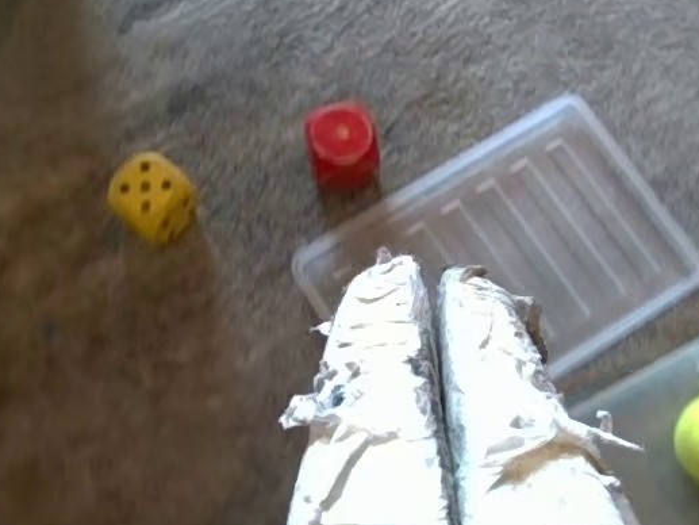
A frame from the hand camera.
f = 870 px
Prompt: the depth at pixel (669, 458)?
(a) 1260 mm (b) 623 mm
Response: (b) 623 mm

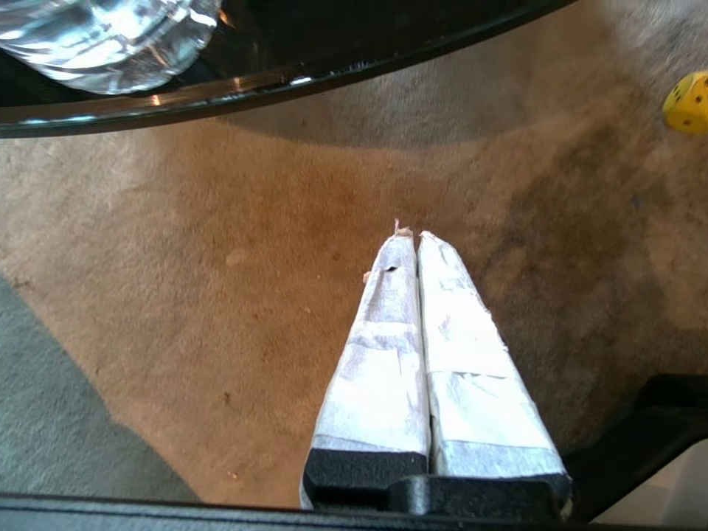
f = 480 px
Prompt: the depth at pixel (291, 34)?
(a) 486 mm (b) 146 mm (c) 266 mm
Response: (b) 146 mm

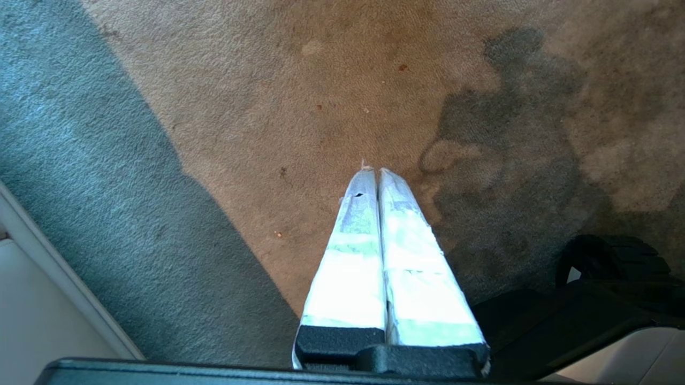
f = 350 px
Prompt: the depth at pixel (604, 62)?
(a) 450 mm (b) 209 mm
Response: (a) 450 mm

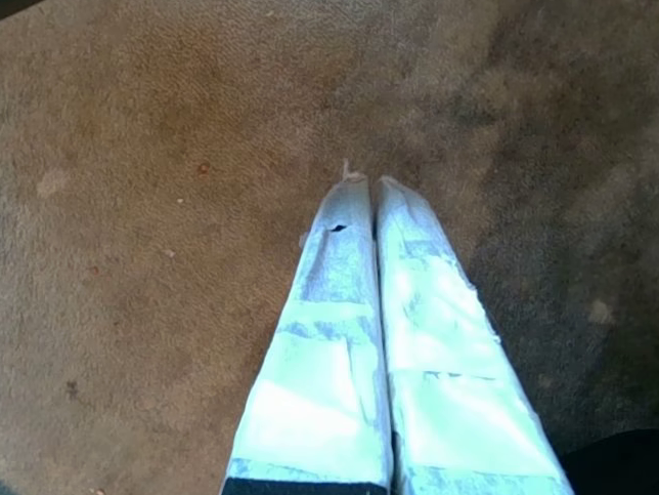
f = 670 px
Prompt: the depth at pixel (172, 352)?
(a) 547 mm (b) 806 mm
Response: (a) 547 mm

